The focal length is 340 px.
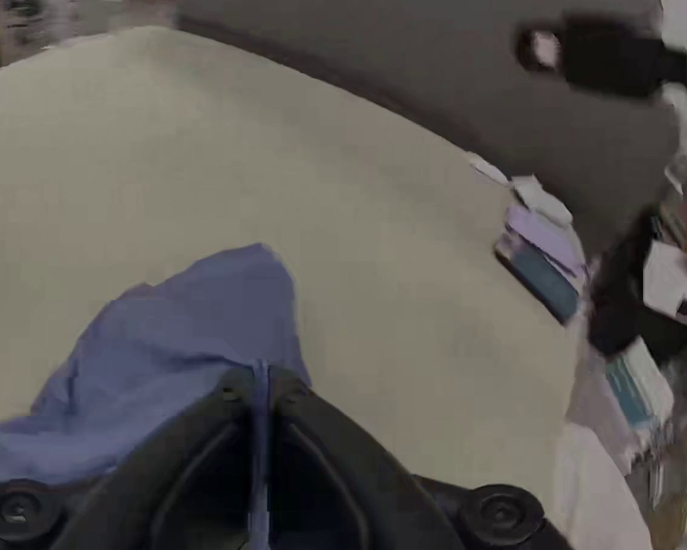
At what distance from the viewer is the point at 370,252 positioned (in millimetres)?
428

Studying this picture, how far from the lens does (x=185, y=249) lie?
0.35 meters

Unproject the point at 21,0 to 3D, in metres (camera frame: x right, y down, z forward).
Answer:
(-3.298, -2.916, 1.626)

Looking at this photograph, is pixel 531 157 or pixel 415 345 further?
pixel 531 157

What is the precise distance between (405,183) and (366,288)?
0.23m

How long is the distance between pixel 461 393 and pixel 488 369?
5.0cm

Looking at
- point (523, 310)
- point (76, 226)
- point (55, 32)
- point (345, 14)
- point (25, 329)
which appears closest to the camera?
point (25, 329)

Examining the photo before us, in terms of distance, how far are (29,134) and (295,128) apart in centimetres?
49.8

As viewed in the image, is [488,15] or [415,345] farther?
[488,15]

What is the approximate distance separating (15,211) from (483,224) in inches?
27.39

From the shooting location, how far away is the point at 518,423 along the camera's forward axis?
0.34 m

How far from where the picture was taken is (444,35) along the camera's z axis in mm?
549

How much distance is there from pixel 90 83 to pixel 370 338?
766mm

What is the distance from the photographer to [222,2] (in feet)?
2.37

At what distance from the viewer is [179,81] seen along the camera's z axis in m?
0.59

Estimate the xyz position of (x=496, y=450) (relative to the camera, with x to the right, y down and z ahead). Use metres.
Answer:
(0.165, 0.182, 0.313)

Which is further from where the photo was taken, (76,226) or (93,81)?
(93,81)

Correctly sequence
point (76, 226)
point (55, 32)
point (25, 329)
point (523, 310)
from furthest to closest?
1. point (55, 32)
2. point (523, 310)
3. point (76, 226)
4. point (25, 329)

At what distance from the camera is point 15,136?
37.3 centimetres

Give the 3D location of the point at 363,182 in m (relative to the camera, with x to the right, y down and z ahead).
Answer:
(0.034, -0.140, 0.515)

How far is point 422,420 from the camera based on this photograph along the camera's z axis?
1.034ft

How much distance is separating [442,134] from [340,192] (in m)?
0.35

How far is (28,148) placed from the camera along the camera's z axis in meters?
0.37
